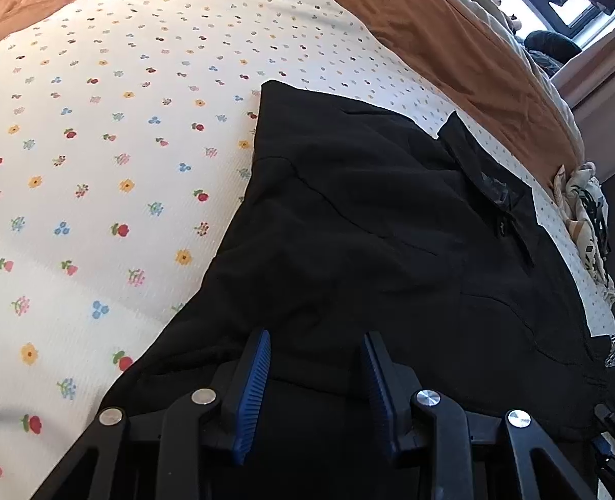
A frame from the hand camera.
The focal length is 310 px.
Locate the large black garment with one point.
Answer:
column 364, row 230
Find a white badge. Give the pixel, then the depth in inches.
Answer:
white badge not found
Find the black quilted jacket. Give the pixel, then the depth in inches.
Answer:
not found
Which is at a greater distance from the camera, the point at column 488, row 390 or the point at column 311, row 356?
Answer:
point at column 488, row 390
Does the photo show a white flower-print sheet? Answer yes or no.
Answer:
yes
